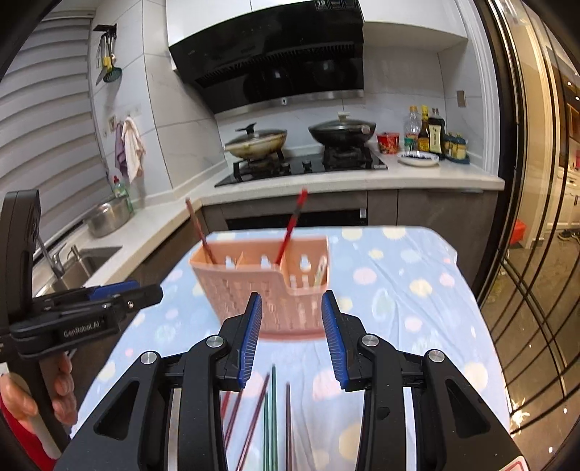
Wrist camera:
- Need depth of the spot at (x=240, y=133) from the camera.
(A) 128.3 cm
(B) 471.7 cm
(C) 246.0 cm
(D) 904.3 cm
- A
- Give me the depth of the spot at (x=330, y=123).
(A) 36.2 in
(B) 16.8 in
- A
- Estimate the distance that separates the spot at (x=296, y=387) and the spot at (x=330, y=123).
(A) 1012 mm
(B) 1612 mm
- A
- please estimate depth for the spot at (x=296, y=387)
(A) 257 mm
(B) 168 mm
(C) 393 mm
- A
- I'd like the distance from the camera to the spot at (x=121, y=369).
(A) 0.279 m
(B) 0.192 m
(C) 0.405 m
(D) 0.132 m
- A
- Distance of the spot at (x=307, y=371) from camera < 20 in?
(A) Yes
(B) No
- A
